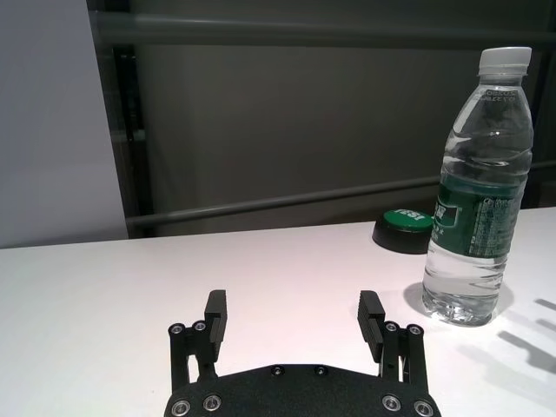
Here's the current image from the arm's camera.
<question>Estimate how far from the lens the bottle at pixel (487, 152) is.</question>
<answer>25.6 cm from the camera.</answer>
